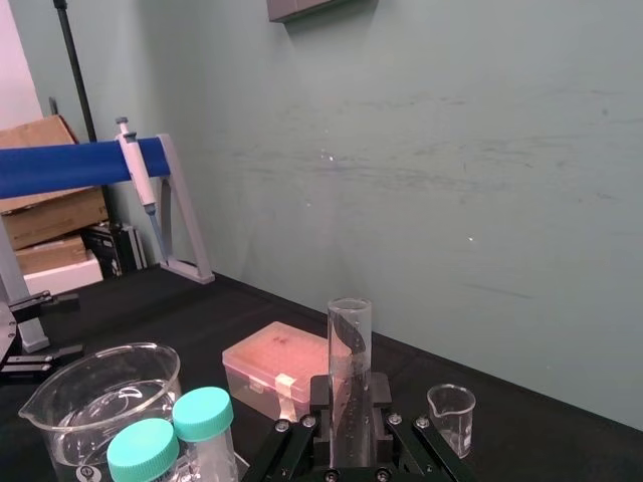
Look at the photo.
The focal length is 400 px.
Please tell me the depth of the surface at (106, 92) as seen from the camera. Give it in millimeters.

1581

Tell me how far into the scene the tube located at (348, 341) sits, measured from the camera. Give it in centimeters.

15.4

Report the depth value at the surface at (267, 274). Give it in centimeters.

117.5

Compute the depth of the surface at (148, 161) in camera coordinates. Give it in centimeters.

68.9

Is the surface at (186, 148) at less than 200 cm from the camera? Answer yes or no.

Yes.

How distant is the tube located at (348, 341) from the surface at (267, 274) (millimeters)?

1037

